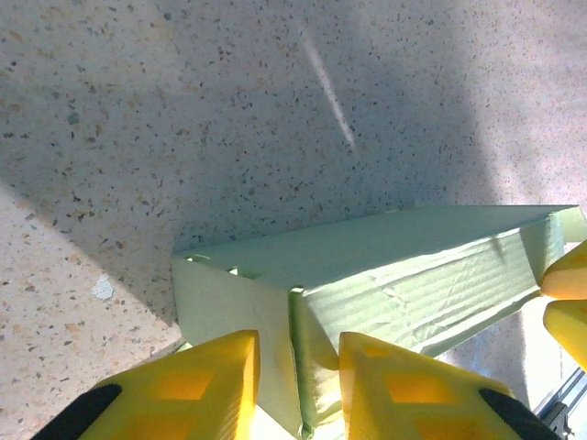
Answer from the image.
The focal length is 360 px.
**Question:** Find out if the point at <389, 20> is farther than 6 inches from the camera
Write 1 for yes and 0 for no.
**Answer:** 1

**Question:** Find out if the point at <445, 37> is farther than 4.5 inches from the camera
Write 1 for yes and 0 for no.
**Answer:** 1

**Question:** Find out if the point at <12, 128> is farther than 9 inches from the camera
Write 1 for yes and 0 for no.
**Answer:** 0

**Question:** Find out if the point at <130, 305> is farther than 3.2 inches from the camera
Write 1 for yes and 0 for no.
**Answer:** 1

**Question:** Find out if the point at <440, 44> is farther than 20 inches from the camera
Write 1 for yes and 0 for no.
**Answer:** 0

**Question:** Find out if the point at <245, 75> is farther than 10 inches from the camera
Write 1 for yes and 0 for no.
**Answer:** 0

